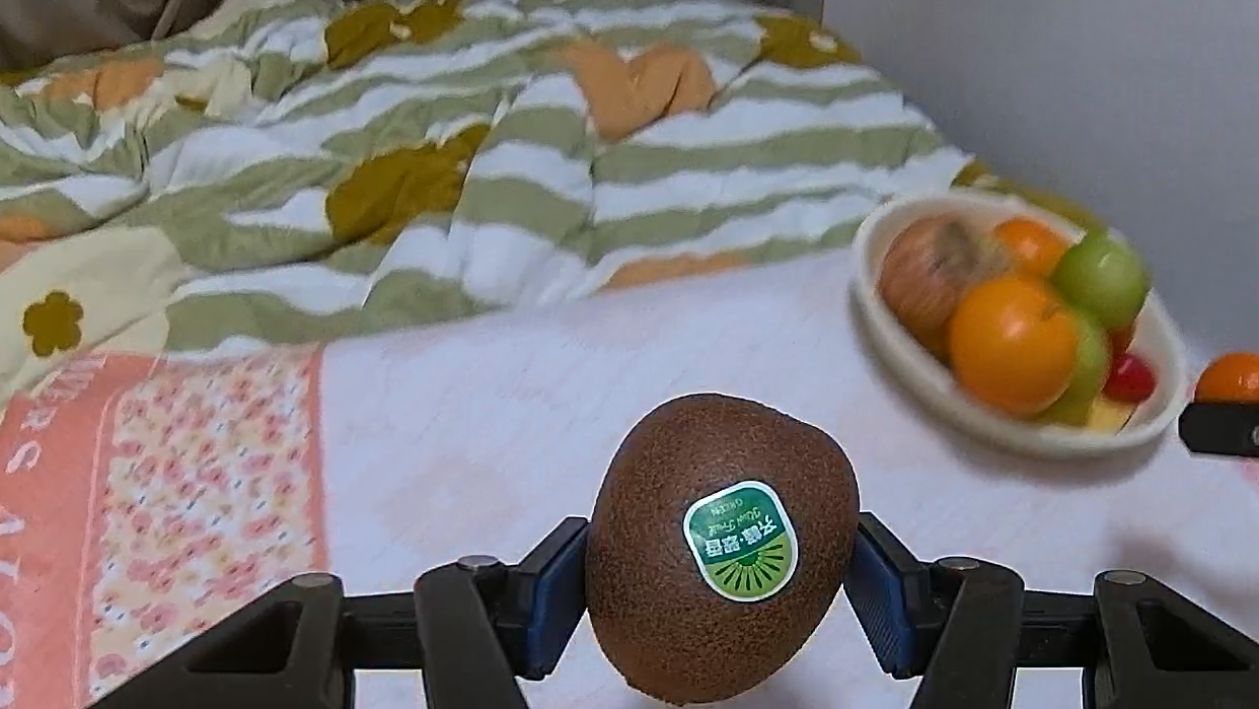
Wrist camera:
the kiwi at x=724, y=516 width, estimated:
0.047 metres
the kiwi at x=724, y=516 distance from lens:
0.127 metres
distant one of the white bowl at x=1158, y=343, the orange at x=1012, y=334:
the white bowl
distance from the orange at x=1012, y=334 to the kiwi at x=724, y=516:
0.203 metres
